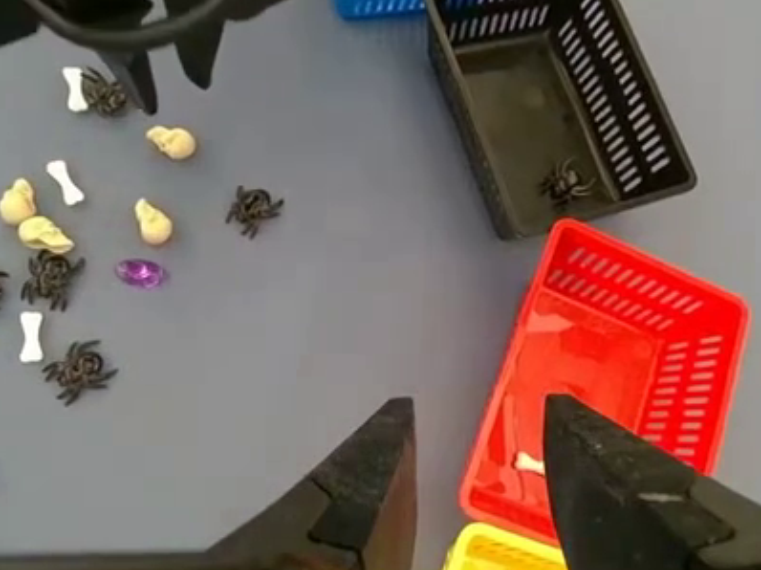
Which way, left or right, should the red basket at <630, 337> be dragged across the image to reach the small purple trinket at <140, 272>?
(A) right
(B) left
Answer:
B
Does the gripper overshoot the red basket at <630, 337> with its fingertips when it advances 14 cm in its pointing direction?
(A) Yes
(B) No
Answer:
B
